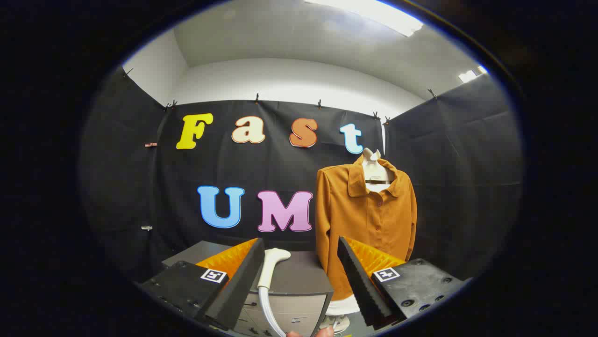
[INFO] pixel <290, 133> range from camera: 1053 mm.
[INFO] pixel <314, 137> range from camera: 1093 mm.
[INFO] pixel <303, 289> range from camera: 300 mm.
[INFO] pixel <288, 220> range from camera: 935 mm.
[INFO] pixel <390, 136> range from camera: 1256 mm.
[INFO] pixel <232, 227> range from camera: 847 mm.
